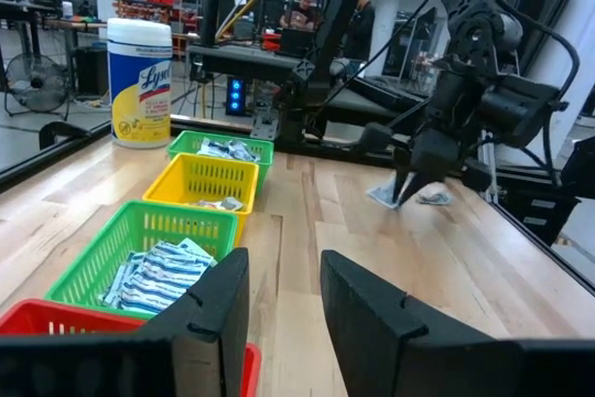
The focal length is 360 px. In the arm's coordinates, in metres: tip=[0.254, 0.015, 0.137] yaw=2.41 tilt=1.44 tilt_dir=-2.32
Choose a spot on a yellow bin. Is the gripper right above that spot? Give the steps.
Yellow bin: pixel (197, 178)
Where the gripper would land: below the picture
Gap right in the picture ≈ -0.077 m
Gap up in the picture ≈ 0.385 m
Picture right, in the arm's axes = (cos(yaw), sin(yaw)) = (cos(2.41), sin(2.41)) = (-0.744, 0.668)
Picture up, in the arm's axes = (-sin(yaw), cos(yaw)) = (-0.668, -0.744)
Move = gap right * picture right + gap up * picture up = -0.077 * (-0.744, 0.668) + 0.385 * (-0.668, -0.744) = (-0.200, -0.338) m
New position = tip + move = (0.254, 0.015) + (-0.200, -0.338) = (0.054, -0.323) m
Length of the move = sqrt((-0.200)^2 + (-0.338)^2) = 0.393 m
Lined up (within 0.02 m)? 0.393 >= 0.02, so no
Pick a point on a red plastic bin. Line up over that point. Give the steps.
Red plastic bin: pixel (38, 318)
Where the gripper would land: below the picture
Gap right in the picture ≈ -0.137 m
Gap up in the picture ≈ 0.080 m
Picture right, in the arm's axes = (cos(yaw), sin(yaw)) = (cos(2.41), sin(2.41)) = (-0.744, 0.668)
Picture up, in the arm's axes = (-sin(yaw), cos(yaw)) = (-0.668, -0.744)
Move = gap right * picture right + gap up * picture up = -0.137 * (-0.744, 0.668) + 0.080 * (-0.668, -0.744) = (0.048, -0.151) m
New position = tip + move = (0.254, 0.015) + (0.048, -0.151) = (0.302, -0.136) m
Length of the move = sqrt(0.048^2 + (-0.151)^2) = 0.158 m
Lined up to begin with (within 0.02 m)? 0.158 >= 0.02, so no
